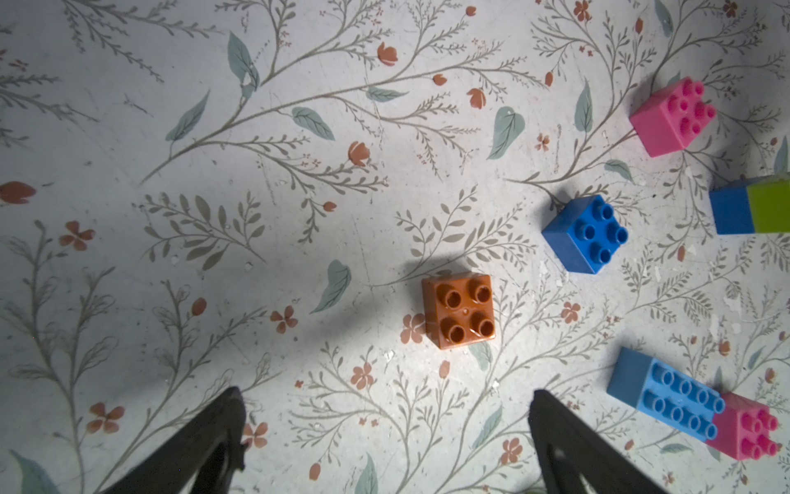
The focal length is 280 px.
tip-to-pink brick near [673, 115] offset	right: 17.2 centimeters, up: 7.9 centimeters, forward: 12.5 centimeters
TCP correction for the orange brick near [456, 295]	right: 3.0 centimeters, up: 0.7 centimeters
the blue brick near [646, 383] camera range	16.9 centimeters
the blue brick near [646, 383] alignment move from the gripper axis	right: 15.4 centimeters, down: 5.8 centimeters
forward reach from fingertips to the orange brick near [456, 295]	4.8 centimeters
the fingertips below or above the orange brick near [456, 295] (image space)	below
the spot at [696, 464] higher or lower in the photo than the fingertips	lower
